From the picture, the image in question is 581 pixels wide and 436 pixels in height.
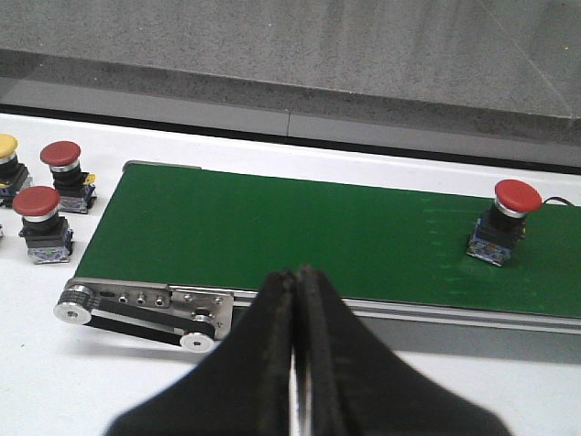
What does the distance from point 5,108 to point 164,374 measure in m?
0.470

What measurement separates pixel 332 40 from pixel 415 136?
20.6 cm

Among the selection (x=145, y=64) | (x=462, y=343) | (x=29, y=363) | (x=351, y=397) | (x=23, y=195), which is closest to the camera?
(x=351, y=397)

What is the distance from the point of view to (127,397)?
36.8 centimetres

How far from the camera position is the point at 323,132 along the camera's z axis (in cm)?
63.0

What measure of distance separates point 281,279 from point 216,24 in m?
0.667

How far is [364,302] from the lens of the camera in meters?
0.377

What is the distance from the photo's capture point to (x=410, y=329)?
443mm

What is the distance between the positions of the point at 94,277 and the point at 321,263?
18.6 cm

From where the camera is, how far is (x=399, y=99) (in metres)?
0.579

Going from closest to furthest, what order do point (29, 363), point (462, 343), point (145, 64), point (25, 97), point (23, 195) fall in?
1. point (29, 363)
2. point (23, 195)
3. point (462, 343)
4. point (145, 64)
5. point (25, 97)

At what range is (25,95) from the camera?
61.1cm

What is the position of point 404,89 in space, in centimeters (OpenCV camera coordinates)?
(15.3, -17.3, 59.7)

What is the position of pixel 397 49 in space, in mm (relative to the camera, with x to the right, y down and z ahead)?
(166, -262, 692)

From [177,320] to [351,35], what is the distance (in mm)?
548

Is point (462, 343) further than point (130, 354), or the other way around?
point (462, 343)

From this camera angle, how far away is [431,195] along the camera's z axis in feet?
1.576

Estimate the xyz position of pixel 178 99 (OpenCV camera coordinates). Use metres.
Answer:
(-0.151, -0.159, 0.599)

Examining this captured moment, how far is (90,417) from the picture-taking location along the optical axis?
35.4 cm

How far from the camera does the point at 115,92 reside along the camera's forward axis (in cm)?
59.7

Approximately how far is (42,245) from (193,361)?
0.183 m

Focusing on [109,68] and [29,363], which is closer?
[29,363]

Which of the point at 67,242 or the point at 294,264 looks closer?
the point at 294,264
